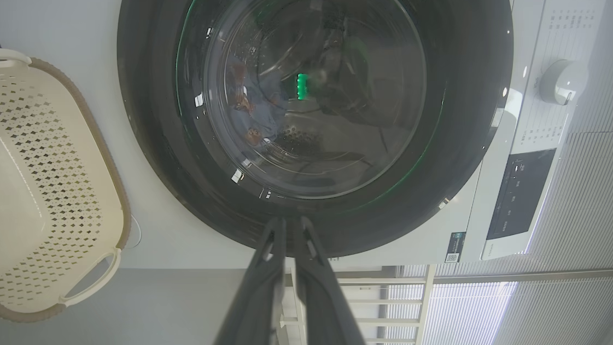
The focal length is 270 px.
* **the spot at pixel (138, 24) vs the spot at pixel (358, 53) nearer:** spot at pixel (138, 24)
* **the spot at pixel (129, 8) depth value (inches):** 12
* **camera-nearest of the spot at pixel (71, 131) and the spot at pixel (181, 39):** spot at pixel (181, 39)
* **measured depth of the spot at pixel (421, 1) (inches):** 13
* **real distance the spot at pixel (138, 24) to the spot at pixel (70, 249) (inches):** 14
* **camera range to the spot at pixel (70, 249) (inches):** 16
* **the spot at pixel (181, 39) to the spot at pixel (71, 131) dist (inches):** 9
